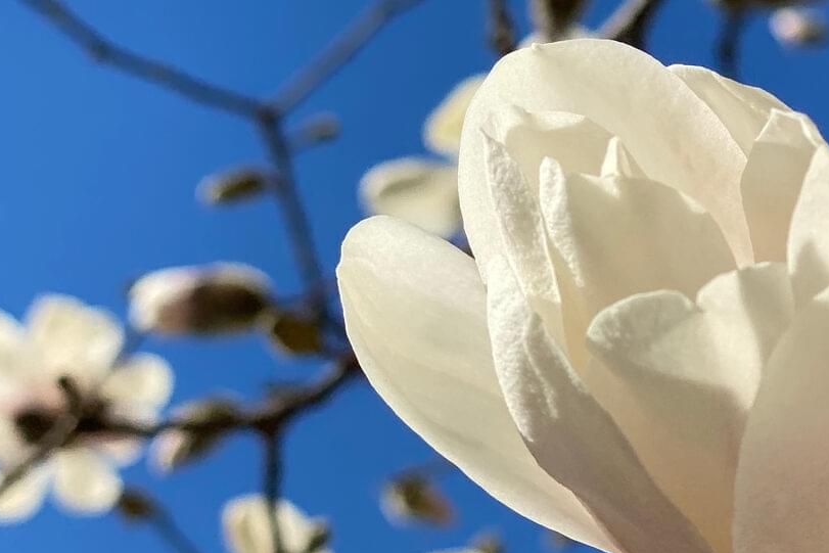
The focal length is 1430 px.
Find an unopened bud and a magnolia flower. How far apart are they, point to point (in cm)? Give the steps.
Unopened bud: pixel (199, 300), depth ≈ 30.3 cm
Magnolia flower: pixel (671, 343), depth ≈ 10.1 cm
Difference across the image ≈ 7.9 cm
Depth difference = 30.3 − 10.1 = 20.2 cm
Total distance = √(difference across the image² + depth difference²) = √(7.9² + 20.2²) = 21.7 cm
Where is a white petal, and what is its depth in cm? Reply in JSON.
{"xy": [600, 459], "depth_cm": 10.3}
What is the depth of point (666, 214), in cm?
10.5
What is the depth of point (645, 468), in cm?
10.4
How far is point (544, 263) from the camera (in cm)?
10.6
